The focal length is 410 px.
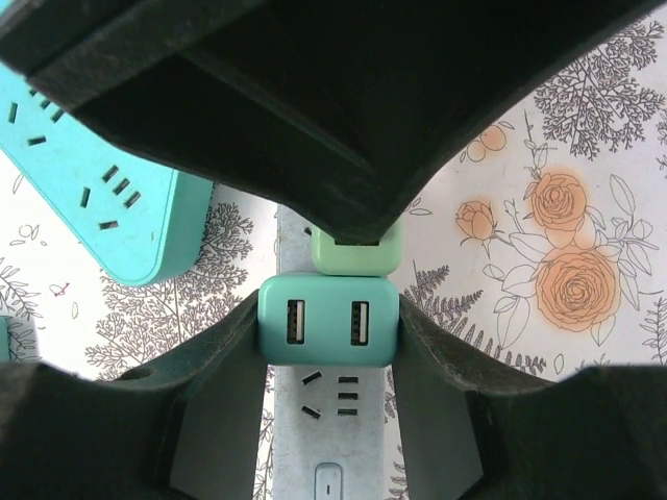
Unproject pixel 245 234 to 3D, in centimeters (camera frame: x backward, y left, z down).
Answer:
(-18.7, 4.1, -0.6)

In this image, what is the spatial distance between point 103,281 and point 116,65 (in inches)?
6.53

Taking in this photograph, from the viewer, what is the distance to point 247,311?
11.8 cm

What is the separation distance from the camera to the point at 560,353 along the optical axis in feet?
0.624

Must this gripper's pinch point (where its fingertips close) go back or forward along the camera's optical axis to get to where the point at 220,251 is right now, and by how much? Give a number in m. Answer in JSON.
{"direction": "forward", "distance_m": 0.038}

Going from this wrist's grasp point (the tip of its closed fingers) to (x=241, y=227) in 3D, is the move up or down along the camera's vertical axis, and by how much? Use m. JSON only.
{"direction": "up", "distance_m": 0.029}

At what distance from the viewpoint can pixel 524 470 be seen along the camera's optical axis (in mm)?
51

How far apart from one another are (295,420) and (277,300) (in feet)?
0.221

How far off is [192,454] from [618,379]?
6.0 centimetres

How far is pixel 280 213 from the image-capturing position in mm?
154

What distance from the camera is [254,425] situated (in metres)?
0.112

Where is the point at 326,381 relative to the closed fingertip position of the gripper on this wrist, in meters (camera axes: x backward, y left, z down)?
(-0.008, 0.002, 0.032)

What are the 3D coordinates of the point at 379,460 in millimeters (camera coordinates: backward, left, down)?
(-159, -17, 83)

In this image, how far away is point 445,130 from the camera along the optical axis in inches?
2.70

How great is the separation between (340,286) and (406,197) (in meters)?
0.035

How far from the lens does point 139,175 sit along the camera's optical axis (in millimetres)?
150

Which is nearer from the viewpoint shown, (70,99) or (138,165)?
(70,99)

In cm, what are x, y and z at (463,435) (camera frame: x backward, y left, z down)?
(-6.3, -2.0, 2.9)

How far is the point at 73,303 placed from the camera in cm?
18.6

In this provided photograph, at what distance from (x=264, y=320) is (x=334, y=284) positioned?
2.2 centimetres

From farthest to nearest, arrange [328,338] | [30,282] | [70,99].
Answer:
[30,282]
[328,338]
[70,99]

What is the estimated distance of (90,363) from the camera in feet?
0.612

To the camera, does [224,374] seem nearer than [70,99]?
No

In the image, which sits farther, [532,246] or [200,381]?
[532,246]

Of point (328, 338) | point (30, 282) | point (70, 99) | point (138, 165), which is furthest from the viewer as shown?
point (30, 282)

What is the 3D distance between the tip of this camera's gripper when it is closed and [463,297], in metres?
0.073

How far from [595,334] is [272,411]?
0.509 feet
